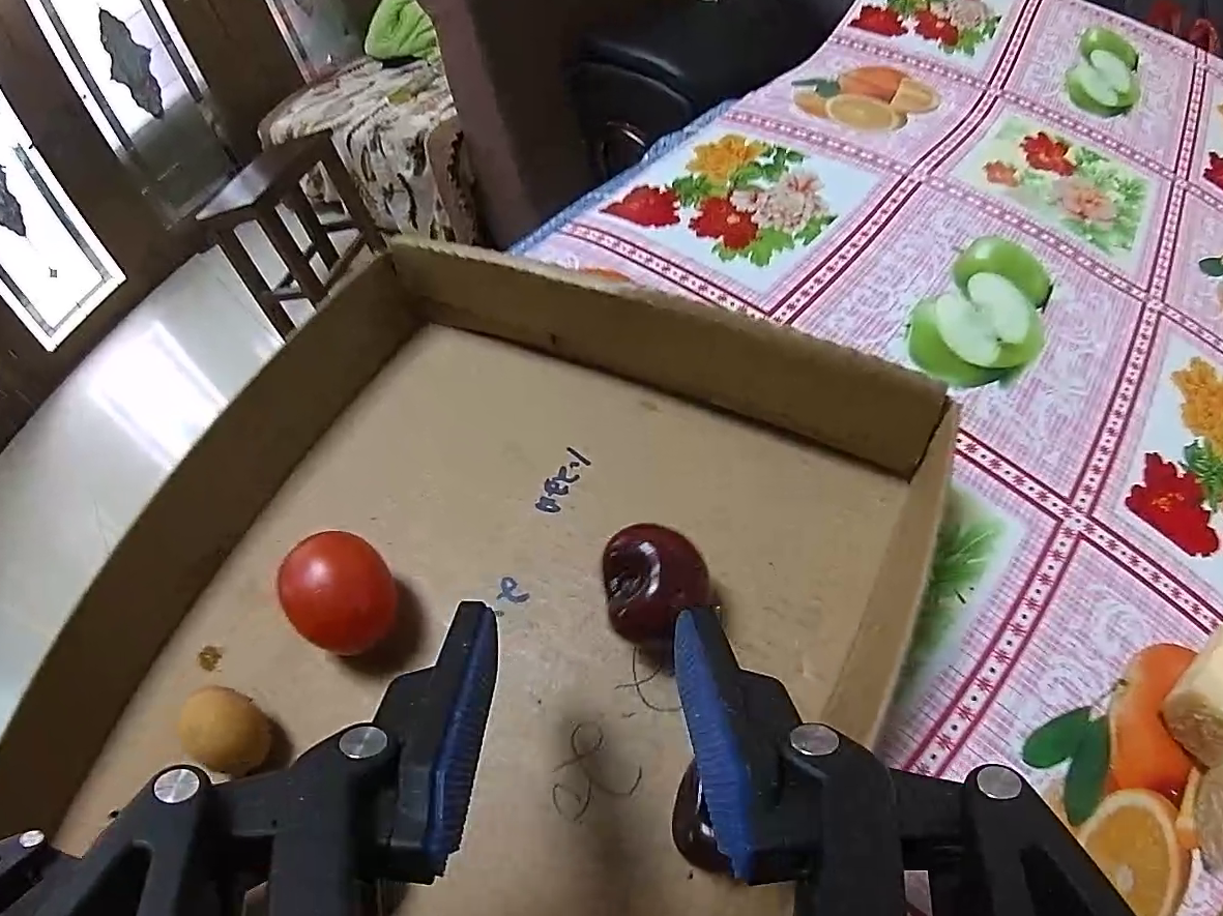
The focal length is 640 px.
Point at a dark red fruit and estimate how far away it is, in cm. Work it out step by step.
Location: (657, 578)
Opposite edges: (649, 524), (665, 642)
Apparent span = √((665 - 649)² + (642 - 524)²) = 119 px
Real span ≈ 2.8 cm
Depth = focal length · real span / apparent span = 640 · 2.8 / 119 = 15.1 cm
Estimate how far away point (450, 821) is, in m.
0.070
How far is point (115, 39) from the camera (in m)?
1.650
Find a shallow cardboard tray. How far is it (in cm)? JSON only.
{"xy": [415, 419], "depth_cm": 22.1}
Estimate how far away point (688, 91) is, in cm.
101.7
